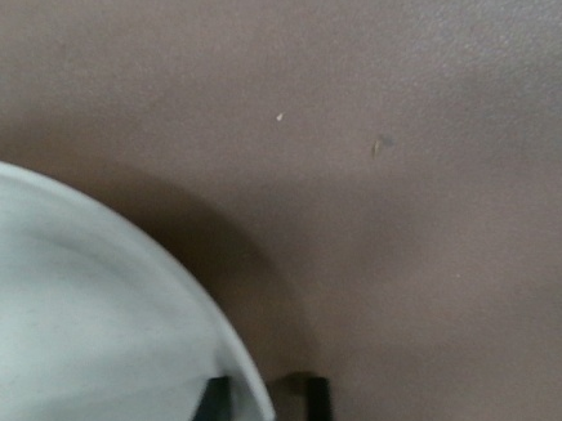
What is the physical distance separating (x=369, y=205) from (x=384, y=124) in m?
0.02

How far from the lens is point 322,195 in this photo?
0.15 metres

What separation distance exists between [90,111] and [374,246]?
95 millimetres

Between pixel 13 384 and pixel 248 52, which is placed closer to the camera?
pixel 248 52

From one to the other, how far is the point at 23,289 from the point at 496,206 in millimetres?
145

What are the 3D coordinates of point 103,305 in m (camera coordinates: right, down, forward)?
(-0.054, 0.029, 0.155)

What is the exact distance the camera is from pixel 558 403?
149 millimetres

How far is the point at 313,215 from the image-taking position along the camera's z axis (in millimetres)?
150

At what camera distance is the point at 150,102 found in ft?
0.49

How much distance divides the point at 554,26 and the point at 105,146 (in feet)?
0.43

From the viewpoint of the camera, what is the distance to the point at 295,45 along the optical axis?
0.465ft

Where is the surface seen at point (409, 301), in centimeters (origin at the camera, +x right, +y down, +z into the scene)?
(3.9, 2.8, 15.1)

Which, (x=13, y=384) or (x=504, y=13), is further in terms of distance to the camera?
(x=13, y=384)

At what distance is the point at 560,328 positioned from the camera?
5.72 inches

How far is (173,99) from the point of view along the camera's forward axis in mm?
150

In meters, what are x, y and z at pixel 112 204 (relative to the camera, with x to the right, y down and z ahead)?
(-0.052, -0.002, 0.158)

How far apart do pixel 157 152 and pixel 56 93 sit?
1.40 inches

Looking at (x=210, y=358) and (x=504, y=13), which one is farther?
(x=210, y=358)

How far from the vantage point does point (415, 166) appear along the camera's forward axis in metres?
0.14

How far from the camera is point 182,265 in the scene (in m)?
0.16
